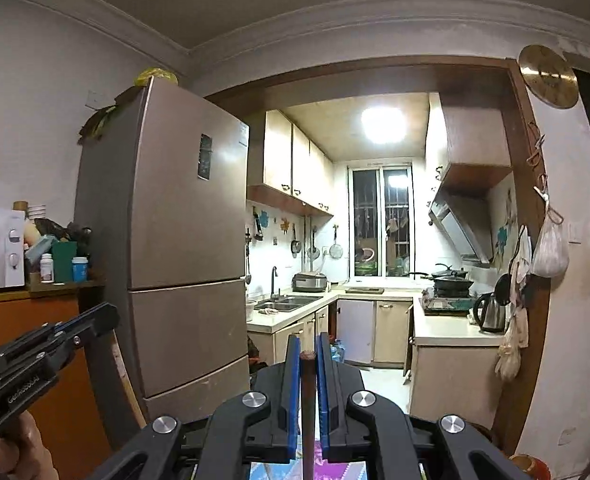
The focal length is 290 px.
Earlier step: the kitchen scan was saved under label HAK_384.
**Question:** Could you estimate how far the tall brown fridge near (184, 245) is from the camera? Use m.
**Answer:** 0.94 m

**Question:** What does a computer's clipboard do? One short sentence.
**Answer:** It temporarily holds copied or cut data so it can be pasted elsewhere.

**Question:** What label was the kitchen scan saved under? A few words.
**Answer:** Label HAK_384

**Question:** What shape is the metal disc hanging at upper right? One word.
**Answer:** Round

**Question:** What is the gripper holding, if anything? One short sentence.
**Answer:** A brown stick is between the gripper's blue-lined fingers.

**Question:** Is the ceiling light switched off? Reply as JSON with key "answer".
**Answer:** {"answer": "no"}

